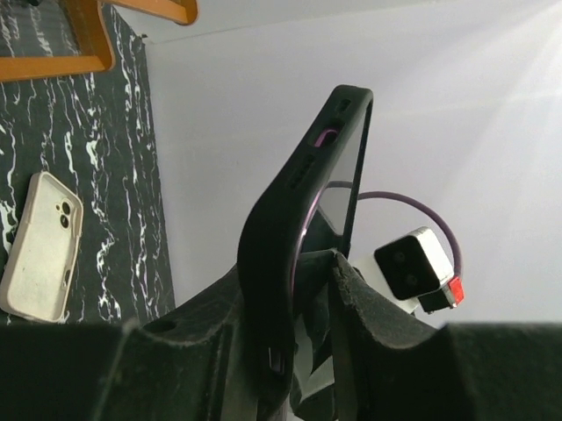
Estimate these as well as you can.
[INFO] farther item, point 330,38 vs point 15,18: point 330,38
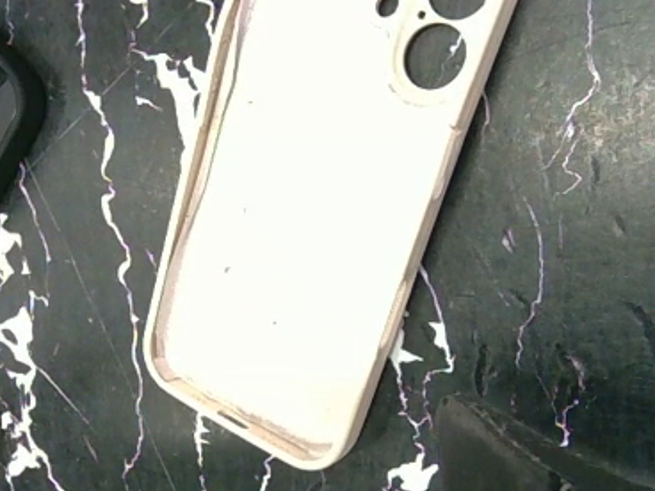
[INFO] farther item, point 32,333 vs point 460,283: point 32,333
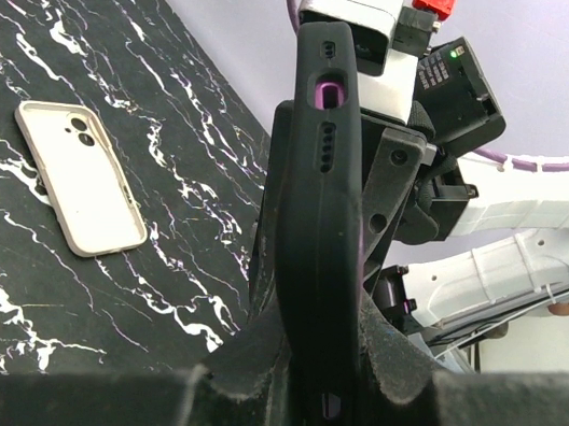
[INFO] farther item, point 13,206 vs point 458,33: point 458,33
